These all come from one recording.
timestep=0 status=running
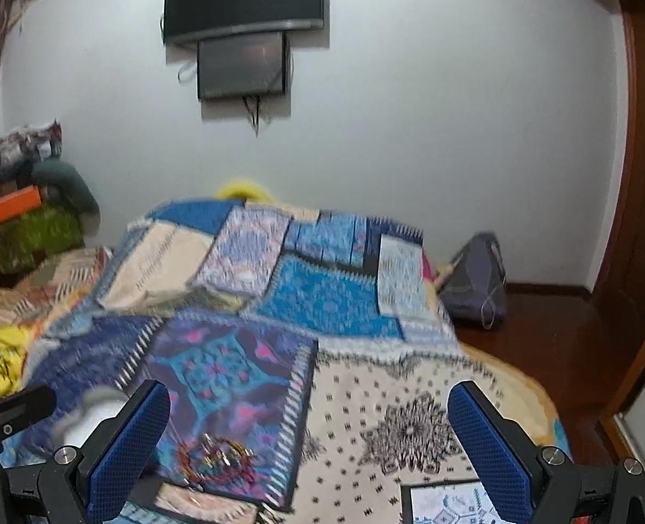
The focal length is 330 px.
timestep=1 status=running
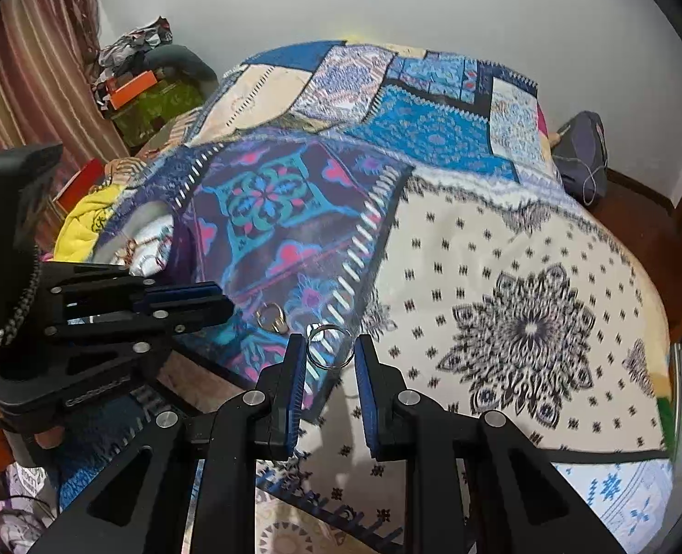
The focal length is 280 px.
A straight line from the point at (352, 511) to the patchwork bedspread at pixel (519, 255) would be 18.5 centimeters long.
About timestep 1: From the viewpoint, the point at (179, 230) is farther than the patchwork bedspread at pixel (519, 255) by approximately 3.3 centimeters.
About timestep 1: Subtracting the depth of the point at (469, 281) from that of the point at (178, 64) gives 89.1 centimeters.
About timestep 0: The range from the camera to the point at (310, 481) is 25.1 centimeters.
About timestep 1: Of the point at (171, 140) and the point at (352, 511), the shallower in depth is the point at (352, 511).
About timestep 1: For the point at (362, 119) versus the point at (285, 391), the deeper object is the point at (362, 119).
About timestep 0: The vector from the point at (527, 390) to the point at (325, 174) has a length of 132.2 centimeters.
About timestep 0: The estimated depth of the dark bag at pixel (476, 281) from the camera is 139.0 centimeters.
